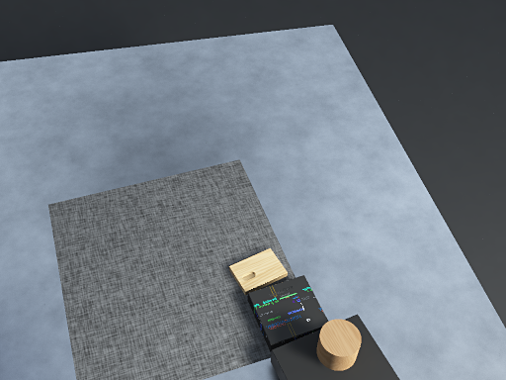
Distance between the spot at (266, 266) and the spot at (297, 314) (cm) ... 9.3 centimetres
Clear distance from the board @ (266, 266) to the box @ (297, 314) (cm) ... 0.9 centimetres
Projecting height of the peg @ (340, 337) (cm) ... 3.7 centimetres
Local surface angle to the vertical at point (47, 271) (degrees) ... 90 deg
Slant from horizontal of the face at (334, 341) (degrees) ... 0 deg
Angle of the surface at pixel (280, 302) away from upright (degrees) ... 90 deg
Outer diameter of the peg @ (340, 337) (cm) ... 5.0 centimetres
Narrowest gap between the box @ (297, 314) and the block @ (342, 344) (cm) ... 0.6 centimetres
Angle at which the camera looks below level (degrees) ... 48 deg
